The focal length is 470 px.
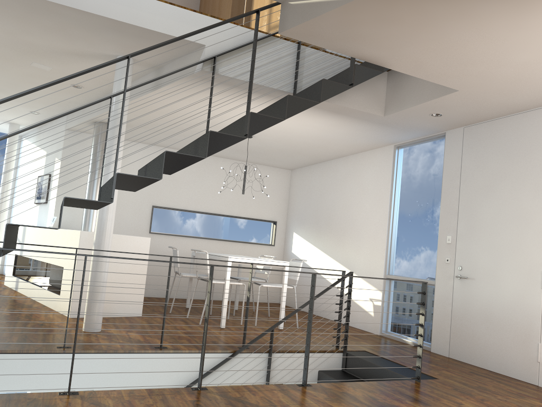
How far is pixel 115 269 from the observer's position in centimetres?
482

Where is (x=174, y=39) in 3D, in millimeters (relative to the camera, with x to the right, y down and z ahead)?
(-558, -1018, 2713)

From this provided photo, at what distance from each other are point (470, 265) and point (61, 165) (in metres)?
5.22

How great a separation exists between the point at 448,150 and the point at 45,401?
4.06m

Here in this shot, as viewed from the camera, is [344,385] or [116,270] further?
[116,270]

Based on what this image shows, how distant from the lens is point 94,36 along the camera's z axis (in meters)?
3.79

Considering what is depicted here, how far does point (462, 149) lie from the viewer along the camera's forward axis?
14.9 feet

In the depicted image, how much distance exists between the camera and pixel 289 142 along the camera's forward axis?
19.3 ft

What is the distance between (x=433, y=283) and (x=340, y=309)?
1.06 m

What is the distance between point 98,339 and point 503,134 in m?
3.82

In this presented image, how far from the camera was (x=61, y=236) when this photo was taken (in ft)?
16.4

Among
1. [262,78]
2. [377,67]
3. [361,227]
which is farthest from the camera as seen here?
[361,227]

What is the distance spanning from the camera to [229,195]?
7.35 meters

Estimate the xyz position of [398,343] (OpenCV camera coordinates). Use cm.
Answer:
(134, 133, 490)

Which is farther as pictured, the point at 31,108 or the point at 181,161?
the point at 31,108

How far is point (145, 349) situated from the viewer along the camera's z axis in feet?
11.5

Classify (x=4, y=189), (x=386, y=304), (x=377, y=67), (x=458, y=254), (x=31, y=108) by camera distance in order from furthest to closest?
(x=4, y=189), (x=31, y=108), (x=386, y=304), (x=458, y=254), (x=377, y=67)

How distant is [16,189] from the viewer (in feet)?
26.4

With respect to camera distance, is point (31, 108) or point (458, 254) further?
point (31, 108)

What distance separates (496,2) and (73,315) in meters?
4.27

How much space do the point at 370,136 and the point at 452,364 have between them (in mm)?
2503

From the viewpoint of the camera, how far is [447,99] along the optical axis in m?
3.86

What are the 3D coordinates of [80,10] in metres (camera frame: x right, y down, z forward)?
(-1.37, -1.47, 3.37)
